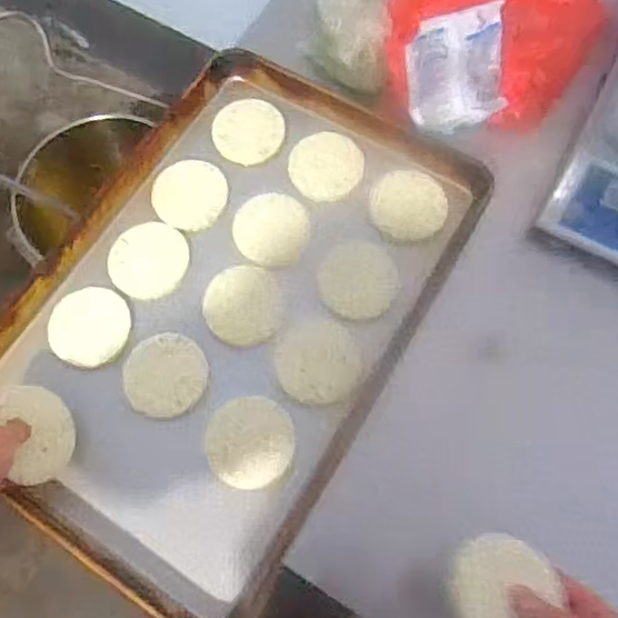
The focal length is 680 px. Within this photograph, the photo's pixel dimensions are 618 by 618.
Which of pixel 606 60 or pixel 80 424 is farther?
pixel 606 60

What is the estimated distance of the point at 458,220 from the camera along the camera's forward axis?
0.830 metres

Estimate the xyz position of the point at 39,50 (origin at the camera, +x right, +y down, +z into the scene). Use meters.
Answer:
(-0.805, -0.770, 1.927)

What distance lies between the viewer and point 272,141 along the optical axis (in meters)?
0.872

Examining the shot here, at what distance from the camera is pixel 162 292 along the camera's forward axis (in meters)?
0.800

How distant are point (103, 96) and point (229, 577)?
5.852 feet

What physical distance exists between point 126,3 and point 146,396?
1.495m

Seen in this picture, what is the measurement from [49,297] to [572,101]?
70.9 cm

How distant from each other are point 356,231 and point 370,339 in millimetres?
138

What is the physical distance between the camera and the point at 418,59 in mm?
809

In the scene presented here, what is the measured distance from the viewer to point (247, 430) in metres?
0.752

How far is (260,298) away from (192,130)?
0.255 metres

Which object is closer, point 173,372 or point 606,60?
point 173,372

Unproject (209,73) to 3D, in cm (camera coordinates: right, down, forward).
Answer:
(-13.7, -32.2, 90.2)

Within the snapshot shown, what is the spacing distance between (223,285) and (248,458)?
0.657 ft

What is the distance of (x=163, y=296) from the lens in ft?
2.622

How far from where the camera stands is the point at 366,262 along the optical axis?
32.13 inches

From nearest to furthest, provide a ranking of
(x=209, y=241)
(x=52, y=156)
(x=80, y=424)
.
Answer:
(x=80, y=424) < (x=209, y=241) < (x=52, y=156)

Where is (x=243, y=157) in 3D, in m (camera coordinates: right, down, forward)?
(-0.084, -0.196, 0.861)

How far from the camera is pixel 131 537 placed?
2.302ft

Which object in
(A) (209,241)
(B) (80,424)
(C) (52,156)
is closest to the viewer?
(B) (80,424)

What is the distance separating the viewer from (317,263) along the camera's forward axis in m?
0.817

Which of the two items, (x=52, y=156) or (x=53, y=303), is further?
(x=52, y=156)
